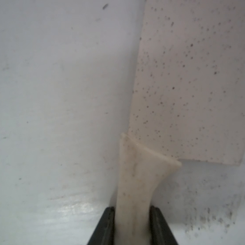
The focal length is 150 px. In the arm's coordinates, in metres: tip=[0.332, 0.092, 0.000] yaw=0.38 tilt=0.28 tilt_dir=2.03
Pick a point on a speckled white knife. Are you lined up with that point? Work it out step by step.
Speckled white knife: pixel (200, 87)
Spot straight below the gripper: (128, 216)
Offset right in the image ≈ 0.037 m
Offset up in the image ≈ 0.074 m
Image right, in the arm's axes = (cos(yaw), sin(yaw)) = (cos(0.38), sin(0.38)) = (0.929, 0.371)
Image up, in the arm's axes = (-sin(yaw), cos(yaw)) = (-0.371, 0.929)
Move = offset right × image right + offset up × image up = 0.037 × (0.929, 0.371) + 0.074 × (-0.371, 0.929) = (0.007, 0.082) m
New position = tip + move = (0.332, 0.092) + (0.007, 0.082) = (0.339, 0.174) m
Length of the move = √(0.007² + 0.082²) = 0.082 m
Lined up (within 0.02 m)? 0.082 ≥ 0.02, so no
